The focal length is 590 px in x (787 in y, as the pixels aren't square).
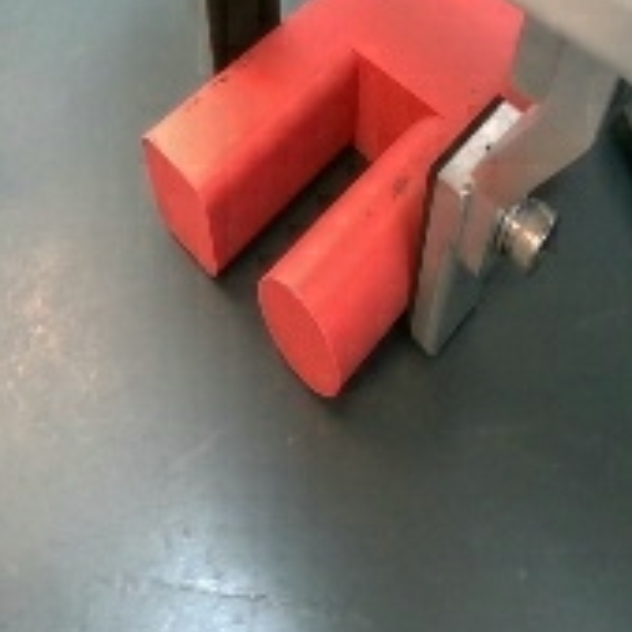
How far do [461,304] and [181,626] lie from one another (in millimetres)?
77

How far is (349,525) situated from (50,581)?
0.059 m

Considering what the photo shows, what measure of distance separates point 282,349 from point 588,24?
82mm

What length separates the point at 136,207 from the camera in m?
0.155

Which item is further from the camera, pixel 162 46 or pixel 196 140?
pixel 162 46

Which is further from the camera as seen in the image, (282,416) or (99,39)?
(99,39)

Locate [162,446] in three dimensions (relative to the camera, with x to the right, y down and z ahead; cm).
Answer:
(-3.3, 2.1, 12.5)

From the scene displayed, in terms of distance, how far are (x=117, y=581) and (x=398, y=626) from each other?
5.4cm

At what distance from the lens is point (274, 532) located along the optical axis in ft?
0.384

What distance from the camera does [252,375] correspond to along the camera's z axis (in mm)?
133

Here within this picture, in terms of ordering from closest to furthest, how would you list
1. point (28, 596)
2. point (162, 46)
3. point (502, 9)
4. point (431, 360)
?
point (28, 596) → point (431, 360) → point (502, 9) → point (162, 46)

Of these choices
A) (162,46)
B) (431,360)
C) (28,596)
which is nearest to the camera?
(28,596)

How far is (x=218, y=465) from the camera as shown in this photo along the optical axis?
123mm

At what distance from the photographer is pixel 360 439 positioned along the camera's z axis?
126mm

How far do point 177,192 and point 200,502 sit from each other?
2.28 inches

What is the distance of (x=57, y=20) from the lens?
0.191m

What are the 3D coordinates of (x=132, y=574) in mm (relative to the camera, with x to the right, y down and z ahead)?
(-36, 38, 114)

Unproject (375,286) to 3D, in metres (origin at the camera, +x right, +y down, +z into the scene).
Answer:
(0.013, -0.005, 0.129)

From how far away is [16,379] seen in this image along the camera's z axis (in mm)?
132

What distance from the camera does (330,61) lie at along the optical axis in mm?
153

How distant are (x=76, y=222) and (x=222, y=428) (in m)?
0.062

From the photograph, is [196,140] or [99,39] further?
[99,39]

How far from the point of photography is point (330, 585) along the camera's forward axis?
0.113 m
